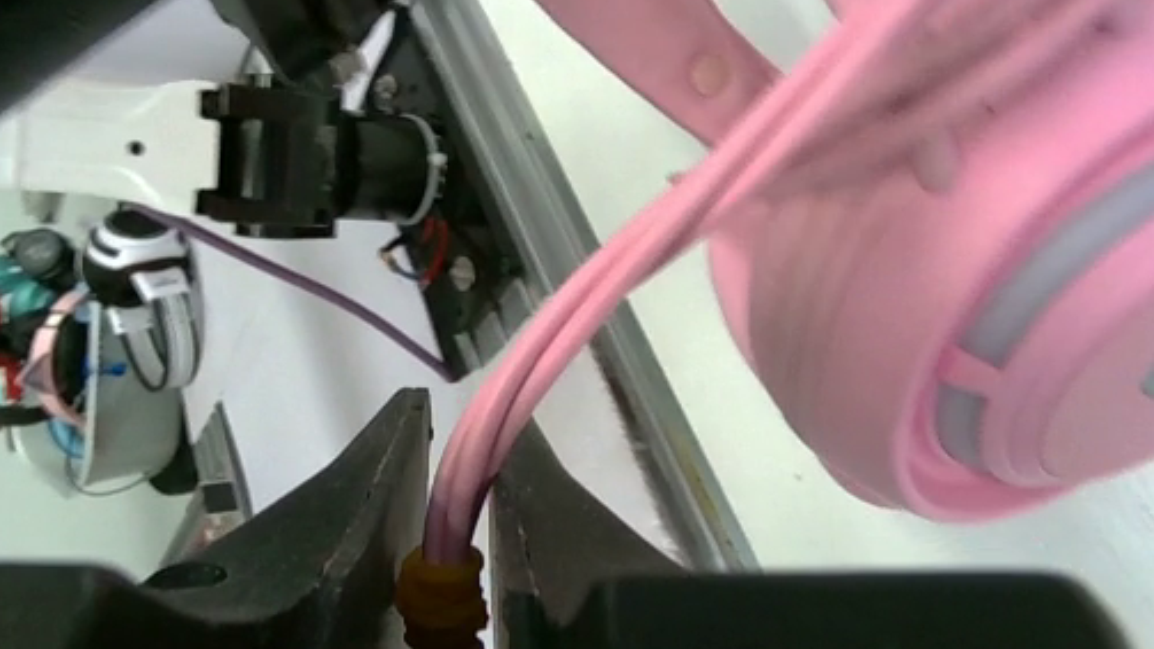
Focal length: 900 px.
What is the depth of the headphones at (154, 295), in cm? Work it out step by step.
True size ≈ 18.1 cm
Edges: (108, 215), (196, 368)
Size in pixels = √((196 - 108)² + (368 - 215)²) = 177 px
Distance = focal length × true size / size in pixels = 900 × 18.1 / 177 = 92.0 cm
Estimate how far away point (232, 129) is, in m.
0.44
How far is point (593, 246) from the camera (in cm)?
43.3
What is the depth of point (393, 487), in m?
0.10
